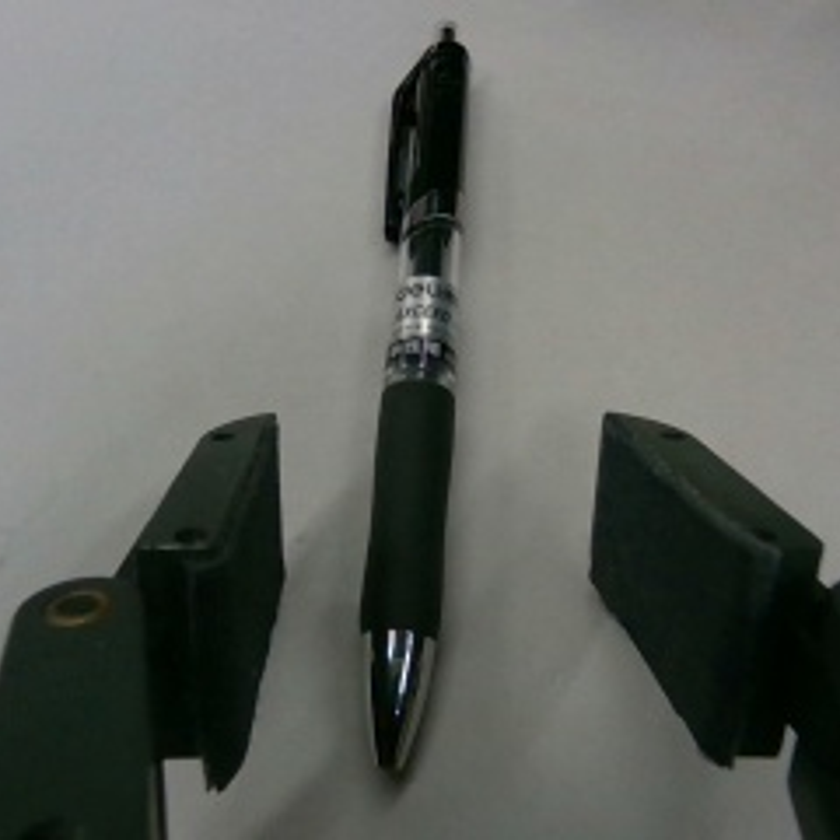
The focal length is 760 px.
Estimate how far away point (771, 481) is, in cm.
12.0
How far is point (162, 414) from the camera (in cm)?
13.1
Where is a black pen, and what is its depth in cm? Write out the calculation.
Location: (418, 369)
Edge pixels: (384, 398), (454, 402)
Apparent size = sqrt((454 - 384)^2 + (402 - 398)^2) = 70 px
Actual size: about 1.1 cm
Distance from the camera = focal length * actual size / apparent size = 760 * 1.1 / 70 = 11.9 cm
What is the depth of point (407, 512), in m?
0.109
